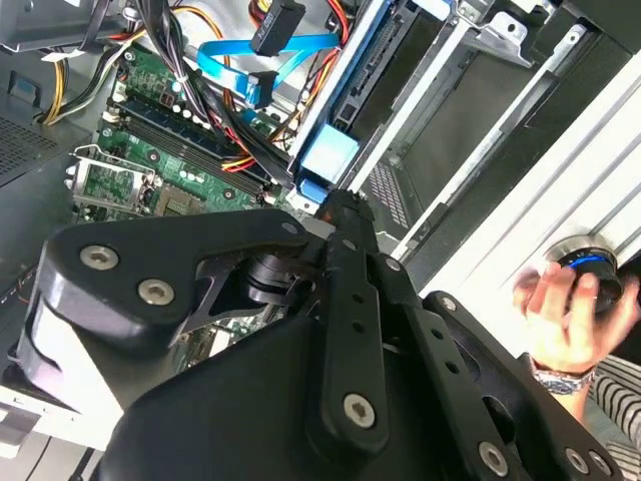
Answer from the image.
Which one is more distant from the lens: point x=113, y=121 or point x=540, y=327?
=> point x=540, y=327
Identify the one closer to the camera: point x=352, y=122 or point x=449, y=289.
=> point x=352, y=122
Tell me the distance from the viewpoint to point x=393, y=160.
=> 0.368 meters
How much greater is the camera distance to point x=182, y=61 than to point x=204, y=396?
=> 0.198 meters
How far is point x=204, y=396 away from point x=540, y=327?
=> 0.428 meters
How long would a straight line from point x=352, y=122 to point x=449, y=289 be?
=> 0.301 meters
